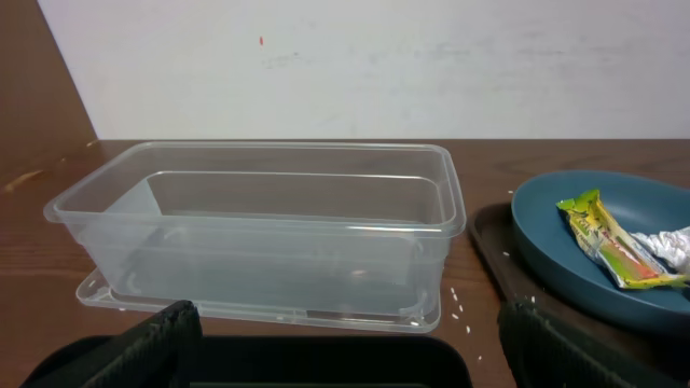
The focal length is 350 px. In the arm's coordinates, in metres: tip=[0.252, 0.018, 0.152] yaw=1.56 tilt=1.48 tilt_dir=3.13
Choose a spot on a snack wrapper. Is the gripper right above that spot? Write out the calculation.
Snack wrapper: at (609, 246)
Spot straight below the gripper: below the picture
Gap right in the picture ≈ 0.241 m
Gap up in the picture ≈ 0.187 m
Picture right, in the arm's axes = (cos(yaw), sin(yaw)) = (cos(1.56), sin(1.56)) = (0.011, 1.000)
Picture up, in the arm's axes = (-sin(yaw), cos(yaw)) = (-1.000, 0.011)
Move = gap right * picture right + gap up * picture up = 0.241 * (0.011, 1.000) + 0.187 * (-1.000, 0.011) = (-0.184, 0.243) m
New position = tip + move = (0.252, 0.018) + (-0.184, 0.243) = (0.068, 0.261) m
Distance to move = sqrt((-0.184)^2 + 0.243^2) = 0.305 m
Lined up (within 0.02 m)? 0.305 >= 0.02, so no
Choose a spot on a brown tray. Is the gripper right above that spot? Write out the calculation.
Brown tray: at (662, 354)
Spot straight below the gripper: below the picture
Gap right in the picture ≈ 0.227 m
Gap up in the picture ≈ 0.092 m
Picture right, in the arm's axes = (cos(yaw), sin(yaw)) = (cos(1.56), sin(1.56)) = (0.011, 1.000)
Picture up, in the arm's axes = (-sin(yaw), cos(yaw)) = (-1.000, 0.011)
Move = gap right * picture right + gap up * picture up = 0.227 * (0.011, 1.000) + 0.092 * (-1.000, 0.011) = (-0.090, 0.228) m
New position = tip + move = (0.252, 0.018) + (-0.090, 0.228) = (0.162, 0.246) m
Distance to move = sqrt((-0.090)^2 + 0.228^2) = 0.245 m
Lined up (within 0.02 m)? 0.245 >= 0.02, so no
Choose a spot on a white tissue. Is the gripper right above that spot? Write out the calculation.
White tissue: at (666, 244)
Spot straight below the gripper: below the picture
Gap right in the picture ≈ 0.294 m
Gap up in the picture ≈ 0.188 m
Picture right, in the arm's axes = (cos(yaw), sin(yaw)) = (cos(1.56), sin(1.56)) = (0.011, 1.000)
Picture up, in the arm's axes = (-sin(yaw), cos(yaw)) = (-1.000, 0.011)
Move = gap right * picture right + gap up * picture up = 0.294 * (0.011, 1.000) + 0.188 * (-1.000, 0.011) = (-0.185, 0.296) m
New position = tip + move = (0.252, 0.018) + (-0.185, 0.296) = (0.067, 0.314) m
Distance to move = sqrt((-0.185)^2 + 0.296^2) = 0.349 m
Lined up (within 0.02 m)? 0.349 >= 0.02, so no
